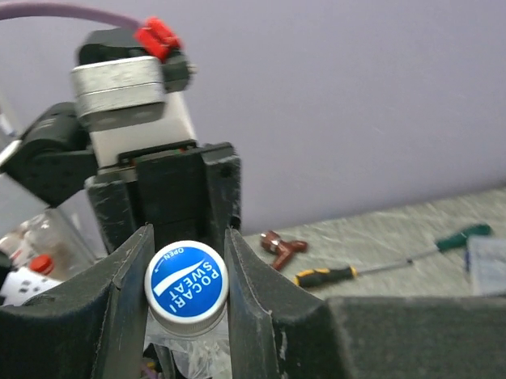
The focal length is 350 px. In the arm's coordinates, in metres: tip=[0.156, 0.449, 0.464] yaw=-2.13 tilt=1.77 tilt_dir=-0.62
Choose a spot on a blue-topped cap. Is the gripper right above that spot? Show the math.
Blue-topped cap: pixel (185, 290)
Going straight down, the gripper lands: below the image
Error right in the image ≈ 0.004 m
Error up in the image ≈ -0.036 m, after correcting for the viewing angle (in raw pixels, the point is above the landing spot)
Image right, in the arm's axes = (cos(yaw), sin(yaw)) = (cos(-2.13), sin(-2.13)) = (-0.531, -0.848)
Image up, in the arm's axes = (-sin(yaw), cos(yaw)) = (0.848, -0.531)
Move = error right * image right + error up * image up = 0.004 * (-0.531, -0.848) + (-0.036) * (0.848, -0.531) = (-0.033, 0.016) m
New position = tip + move = (0.156, 0.449) + (-0.033, 0.016) = (0.123, 0.465) m
Length of the move = sqrt((-0.033)^2 + 0.016^2) = 0.037 m
Lined up (within 0.02 m)? 0.037 >= 0.02, so no
